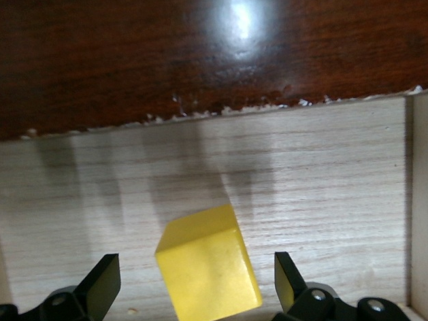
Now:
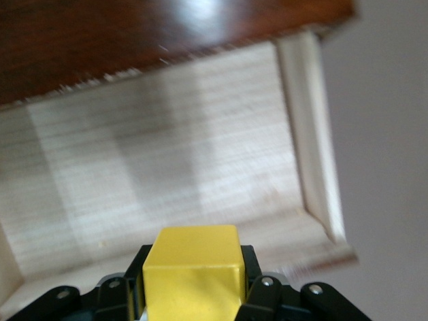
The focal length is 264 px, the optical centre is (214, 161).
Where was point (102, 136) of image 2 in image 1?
[159, 172]
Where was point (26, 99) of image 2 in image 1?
[89, 128]
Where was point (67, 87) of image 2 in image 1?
[157, 116]
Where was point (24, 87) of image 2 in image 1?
[89, 108]
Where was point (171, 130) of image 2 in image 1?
[251, 177]
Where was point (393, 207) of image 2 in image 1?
out of view
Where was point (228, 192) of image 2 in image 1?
[310, 266]
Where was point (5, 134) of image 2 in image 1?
[33, 153]
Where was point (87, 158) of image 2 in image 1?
[134, 197]
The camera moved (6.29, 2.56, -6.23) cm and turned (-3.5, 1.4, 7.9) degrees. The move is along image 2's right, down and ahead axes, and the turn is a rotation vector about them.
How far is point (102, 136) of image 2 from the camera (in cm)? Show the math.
In image 1: (159, 172)
Lens distortion: small
Without the rotation = (159, 172) rotated by (3.5, -1.4, -7.9) degrees = (153, 164)
Disparity in x = 153 - 102 = 51 px
Pixels from centre = 153 - 214 = -61 px
Depth = (focal length * move right - pixels from centre * move ahead) / disparity = (264 * 6.29 - (-61) * (-6.23)) / 51 = (1660.56 - 380.03) / 51 = 1280.53 / 51 = 25.1 cm
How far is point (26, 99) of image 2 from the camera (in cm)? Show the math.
In image 1: (89, 128)
Lens distortion: small
Without the rotation = (89, 128) rotated by (3.5, -1.4, -7.9) degrees = (75, 129)
Disparity in x = 75 - 26 = 49 px
Pixels from centre = 75 - 214 = -139 px
Depth = (focal length * move right - pixels from centre * move ahead) / disparity = (264 * 6.29 - (-139) * (-6.23)) / 49 = (1660.56 - 865.97) / 49 = 794.59 / 49 = 16.2 cm
